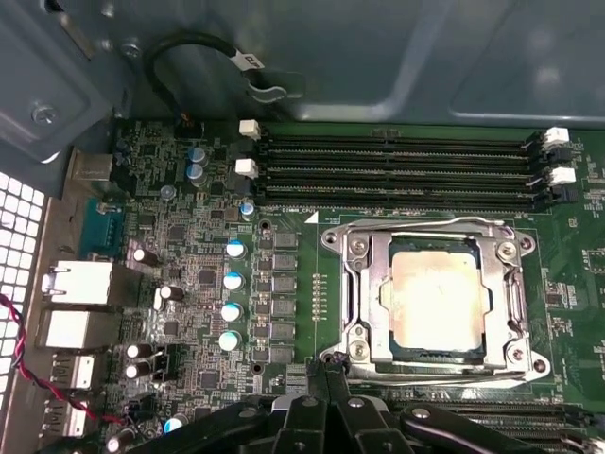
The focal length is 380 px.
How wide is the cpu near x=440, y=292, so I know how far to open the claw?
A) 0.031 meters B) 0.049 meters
B
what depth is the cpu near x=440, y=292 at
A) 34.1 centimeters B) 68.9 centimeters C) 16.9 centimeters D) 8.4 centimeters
C
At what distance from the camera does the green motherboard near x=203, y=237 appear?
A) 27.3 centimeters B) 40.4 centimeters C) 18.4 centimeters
C
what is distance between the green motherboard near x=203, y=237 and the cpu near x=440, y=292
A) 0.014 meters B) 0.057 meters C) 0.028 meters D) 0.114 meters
D
